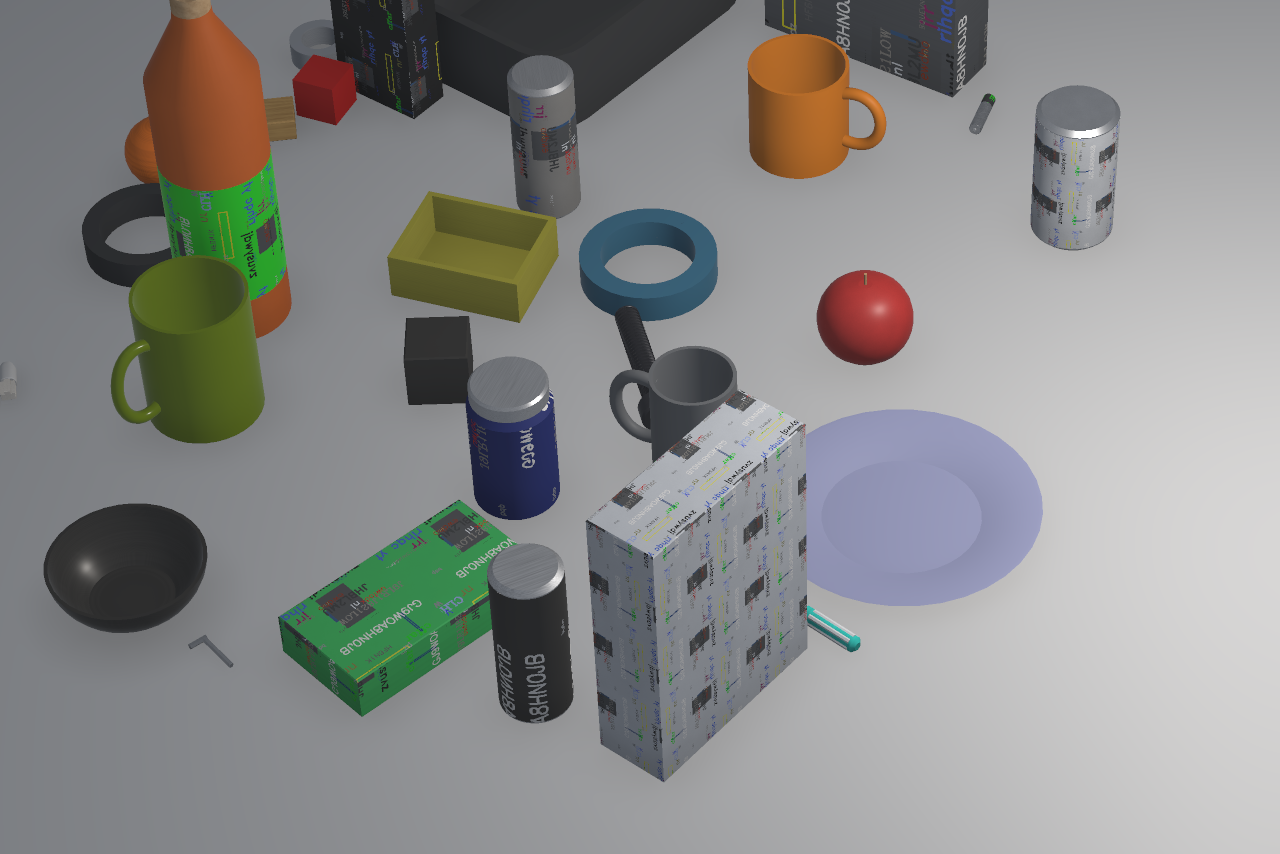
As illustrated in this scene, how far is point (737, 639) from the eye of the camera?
2441 mm

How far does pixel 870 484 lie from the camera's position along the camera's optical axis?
2649 mm

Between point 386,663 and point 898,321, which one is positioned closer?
point 386,663

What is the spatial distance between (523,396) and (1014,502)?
37.3 centimetres

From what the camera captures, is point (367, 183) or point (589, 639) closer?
point (589, 639)

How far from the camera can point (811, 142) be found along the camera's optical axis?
2895 mm

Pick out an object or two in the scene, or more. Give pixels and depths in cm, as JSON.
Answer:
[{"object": "battery", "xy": [982, 113], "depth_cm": 295.8}, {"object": "can", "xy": [530, 632], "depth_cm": 242.3}]

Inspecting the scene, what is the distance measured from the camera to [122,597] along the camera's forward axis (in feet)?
8.503

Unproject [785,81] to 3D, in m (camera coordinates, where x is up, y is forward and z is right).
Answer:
(0.288, 2.950, 0.121)

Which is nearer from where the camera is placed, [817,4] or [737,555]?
[737,555]

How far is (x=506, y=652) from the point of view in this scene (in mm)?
2445

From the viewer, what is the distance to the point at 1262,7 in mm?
3067

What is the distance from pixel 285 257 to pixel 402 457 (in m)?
0.212

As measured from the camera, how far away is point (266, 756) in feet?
8.133

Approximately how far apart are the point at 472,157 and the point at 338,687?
61.2 cm

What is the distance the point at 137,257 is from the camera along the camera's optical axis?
9.321 feet

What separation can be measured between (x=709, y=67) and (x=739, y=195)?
6.86 inches

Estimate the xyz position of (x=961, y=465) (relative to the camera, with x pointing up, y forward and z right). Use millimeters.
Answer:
(-29, 2655, 241)
